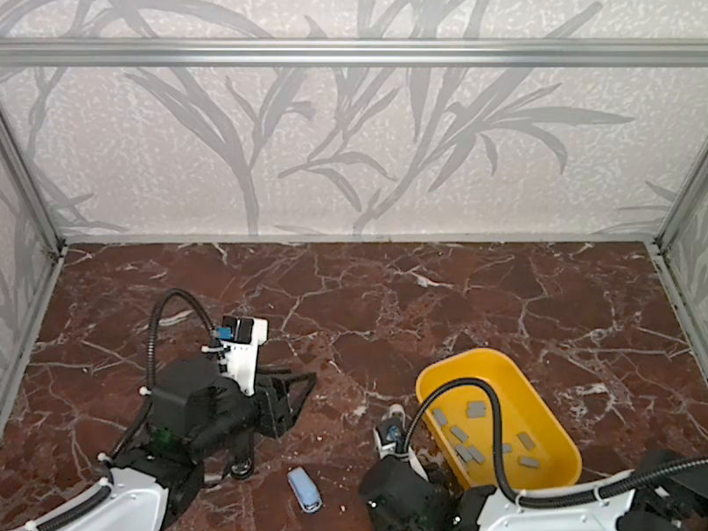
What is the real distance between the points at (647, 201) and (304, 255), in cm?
65.6
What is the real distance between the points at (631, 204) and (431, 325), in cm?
46.9
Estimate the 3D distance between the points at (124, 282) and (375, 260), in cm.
46.2
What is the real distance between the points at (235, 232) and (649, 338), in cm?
77.8
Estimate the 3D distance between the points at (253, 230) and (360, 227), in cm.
21.1
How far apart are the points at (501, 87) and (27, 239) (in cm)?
88.4
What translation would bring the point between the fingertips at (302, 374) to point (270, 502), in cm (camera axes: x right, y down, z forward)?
-4.8, 18.9, 6.3
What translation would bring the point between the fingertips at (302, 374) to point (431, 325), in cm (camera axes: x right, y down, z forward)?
21.0, -5.3, 26.6
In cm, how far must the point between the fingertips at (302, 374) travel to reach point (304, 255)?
41.4
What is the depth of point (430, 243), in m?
1.242
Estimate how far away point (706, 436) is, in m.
0.982
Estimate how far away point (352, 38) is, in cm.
97.3
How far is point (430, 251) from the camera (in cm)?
122.4
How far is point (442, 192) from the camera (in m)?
1.211
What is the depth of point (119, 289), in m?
1.167
